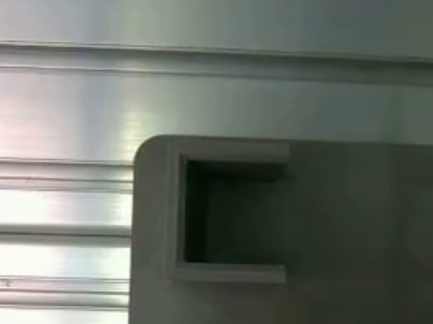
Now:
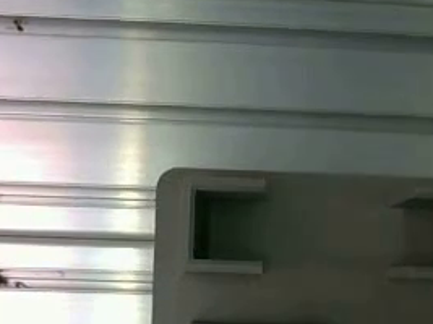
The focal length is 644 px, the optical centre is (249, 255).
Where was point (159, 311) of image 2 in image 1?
out of view
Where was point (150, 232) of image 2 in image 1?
[126, 225]
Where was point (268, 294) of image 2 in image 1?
[292, 310]
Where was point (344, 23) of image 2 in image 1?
out of view
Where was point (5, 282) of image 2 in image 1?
out of view
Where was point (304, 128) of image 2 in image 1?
[339, 82]
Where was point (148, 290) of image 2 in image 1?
[124, 306]
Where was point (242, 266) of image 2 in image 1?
[259, 273]
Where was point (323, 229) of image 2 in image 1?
[368, 220]
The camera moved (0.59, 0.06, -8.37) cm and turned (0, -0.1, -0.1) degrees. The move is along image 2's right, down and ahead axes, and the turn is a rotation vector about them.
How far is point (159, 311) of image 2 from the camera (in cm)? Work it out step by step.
Same point in image 1: out of view, so can't triangulate
Depth by eye ≈ 29.5 cm
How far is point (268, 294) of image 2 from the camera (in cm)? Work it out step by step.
Same point in image 1: (292, 310)
Lens distortion: small
With the camera's turn undone = (292, 310) rotated by (0, 0.1, 0.1) degrees = (293, 310)
Disparity in x = 293 − 268 = 25 px
Pixels from centre = 293 − 249 = 44 px
Depth = (focal length × move right − pixels from centre × move ahead) ÷ disparity = (644 × 0.59 − 44 × (-8.37)) ÷ 25 = (379.96 − (-368.28)) ÷ 25 = 748.24 ÷ 25 = 29.9 cm
